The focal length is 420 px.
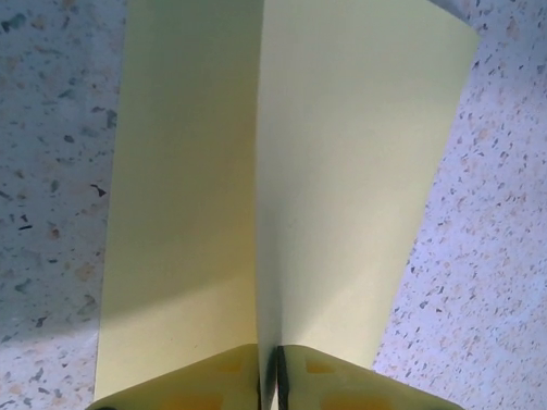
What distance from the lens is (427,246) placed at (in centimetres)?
15.3

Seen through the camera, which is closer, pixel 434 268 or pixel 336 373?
pixel 336 373

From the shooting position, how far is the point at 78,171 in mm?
85

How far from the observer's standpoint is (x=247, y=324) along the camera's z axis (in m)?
0.123

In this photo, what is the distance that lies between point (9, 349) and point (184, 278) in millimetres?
41

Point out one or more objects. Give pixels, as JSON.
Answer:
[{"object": "paper", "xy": [345, 165]}]

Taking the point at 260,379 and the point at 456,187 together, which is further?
the point at 456,187

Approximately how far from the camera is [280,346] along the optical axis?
0.085m

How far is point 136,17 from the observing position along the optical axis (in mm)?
81

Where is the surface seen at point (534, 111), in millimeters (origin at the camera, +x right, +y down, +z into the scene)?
(97, -35, 157)

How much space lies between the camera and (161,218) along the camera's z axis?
0.098 metres

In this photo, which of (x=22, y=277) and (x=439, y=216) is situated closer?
(x=22, y=277)

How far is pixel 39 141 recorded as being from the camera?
0.080 m

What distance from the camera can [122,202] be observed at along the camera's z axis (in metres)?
0.092

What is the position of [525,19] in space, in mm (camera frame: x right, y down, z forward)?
(82, -60, 137)

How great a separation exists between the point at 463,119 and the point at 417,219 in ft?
0.117

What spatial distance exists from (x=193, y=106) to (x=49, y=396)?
76 millimetres
